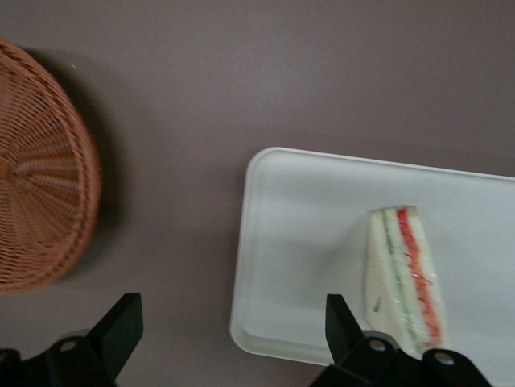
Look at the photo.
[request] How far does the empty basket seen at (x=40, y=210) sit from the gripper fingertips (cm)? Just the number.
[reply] 33.8
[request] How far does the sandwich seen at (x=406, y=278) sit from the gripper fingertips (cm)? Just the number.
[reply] 21.0
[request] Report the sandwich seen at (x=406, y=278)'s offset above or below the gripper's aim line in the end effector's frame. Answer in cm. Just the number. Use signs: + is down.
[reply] 4.9
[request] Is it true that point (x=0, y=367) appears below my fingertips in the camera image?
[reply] yes
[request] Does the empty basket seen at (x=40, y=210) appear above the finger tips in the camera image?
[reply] yes
